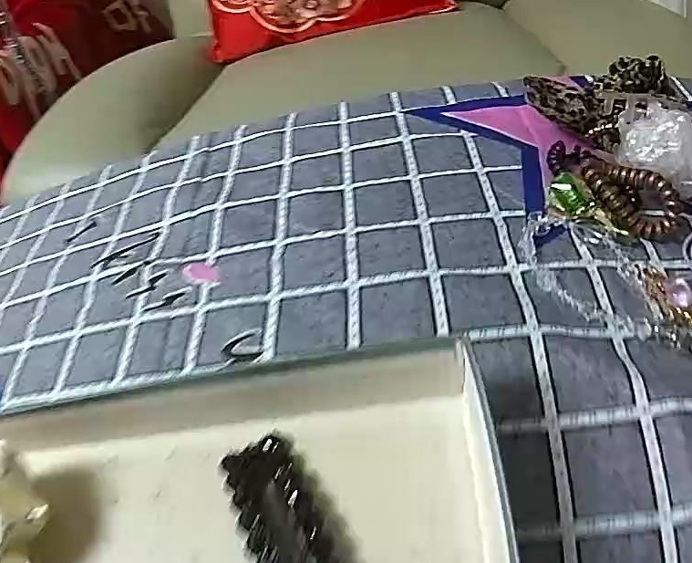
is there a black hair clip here Yes.
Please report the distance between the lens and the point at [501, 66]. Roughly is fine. 637 mm.
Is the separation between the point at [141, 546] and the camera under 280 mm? Yes.
